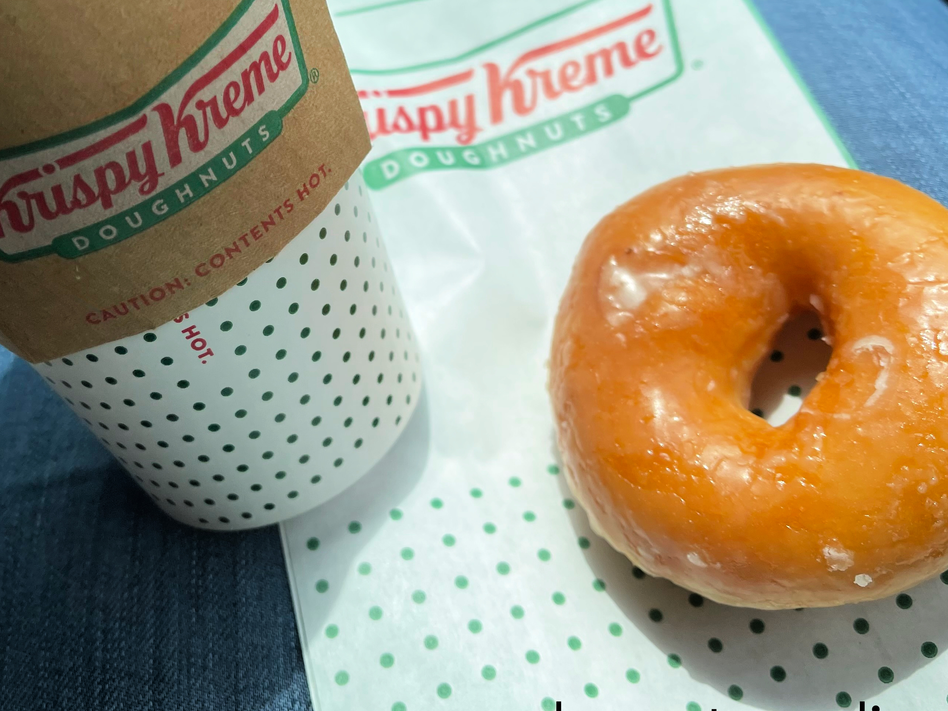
Depth of the glazed doughnut seen at [856, 431] from the viewer? Reply in plain English.
Around 19.9 centimetres.
Depth of the surface at [69, 585] from the viewer? Reply in plain English.
Around 25.1 centimetres.
Depth of the white cup with green polka dot seen at [260, 381] from the viewer? Reply in plain English.
Around 20.7 centimetres.
Depth of the surface at [789, 492] from the viewer? Reply in plain English.
Around 19.9 centimetres.
Depth of the surface at [409, 171] from the viewer? Reply in plain English.
Around 29.0 centimetres.
Depth of the surface at [675, 219] from the viewer? Reply in plain English.
Around 23.5 centimetres.
What distance is there between the white cup with green polka dot seen at [260, 381] and the glazed doughnut seen at [856, 431]? Reply in plain English.
Best guess: 10.5 centimetres.
